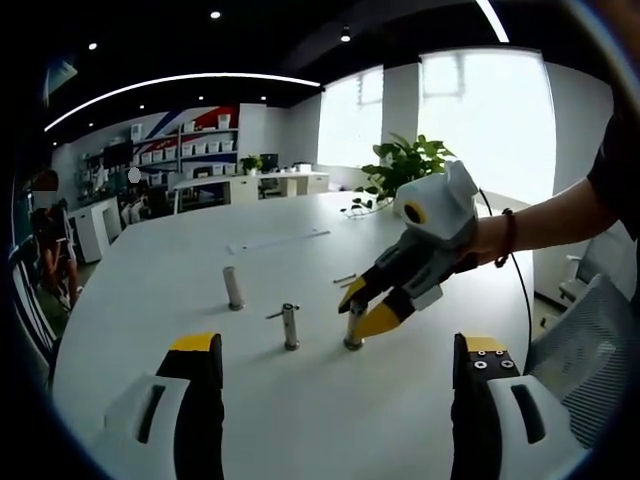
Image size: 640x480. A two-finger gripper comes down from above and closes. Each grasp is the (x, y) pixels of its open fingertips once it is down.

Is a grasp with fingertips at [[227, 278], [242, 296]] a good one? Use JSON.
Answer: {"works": true}

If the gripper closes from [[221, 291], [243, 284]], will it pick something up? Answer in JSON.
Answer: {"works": true}

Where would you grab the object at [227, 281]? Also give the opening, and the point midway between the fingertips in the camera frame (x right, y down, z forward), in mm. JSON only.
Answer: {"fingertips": [[219, 289], [245, 284]], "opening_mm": 41, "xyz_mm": [-146, 64, 282]}

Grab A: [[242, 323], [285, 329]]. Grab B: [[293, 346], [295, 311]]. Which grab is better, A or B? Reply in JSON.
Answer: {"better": "B", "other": "finger_hits_object"}

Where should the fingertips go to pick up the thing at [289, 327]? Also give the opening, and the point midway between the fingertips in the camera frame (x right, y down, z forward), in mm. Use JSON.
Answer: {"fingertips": [[276, 328], [301, 325]], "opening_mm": 29, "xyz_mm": [-49, 94, 223]}

